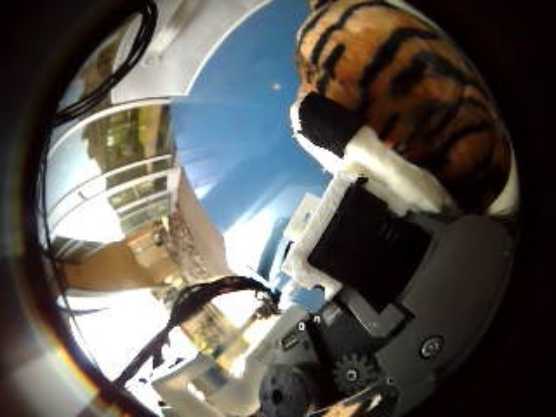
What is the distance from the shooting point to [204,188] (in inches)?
10.00

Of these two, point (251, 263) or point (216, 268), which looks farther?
point (216, 268)

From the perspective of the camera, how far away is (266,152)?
13.3cm

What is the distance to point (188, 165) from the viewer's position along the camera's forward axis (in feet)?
0.896

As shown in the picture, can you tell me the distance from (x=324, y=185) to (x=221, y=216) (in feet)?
0.673

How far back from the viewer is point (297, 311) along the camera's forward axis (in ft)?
0.823

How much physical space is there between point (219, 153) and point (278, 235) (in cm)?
14.7

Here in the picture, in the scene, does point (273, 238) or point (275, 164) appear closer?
point (275, 164)

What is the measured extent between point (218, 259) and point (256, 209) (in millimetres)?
2932

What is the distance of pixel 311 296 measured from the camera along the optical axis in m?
0.174

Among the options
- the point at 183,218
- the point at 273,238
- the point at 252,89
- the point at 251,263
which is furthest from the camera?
the point at 183,218

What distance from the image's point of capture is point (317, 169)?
0.357 ft

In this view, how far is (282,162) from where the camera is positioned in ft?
0.415

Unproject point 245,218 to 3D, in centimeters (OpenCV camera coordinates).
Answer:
(-4.7, 1.9, 19.6)

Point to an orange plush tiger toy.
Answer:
(409, 77)

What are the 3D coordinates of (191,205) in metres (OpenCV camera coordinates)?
(-1.773, 0.014, 2.465)

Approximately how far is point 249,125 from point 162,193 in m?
3.687

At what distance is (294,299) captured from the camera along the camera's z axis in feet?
0.674
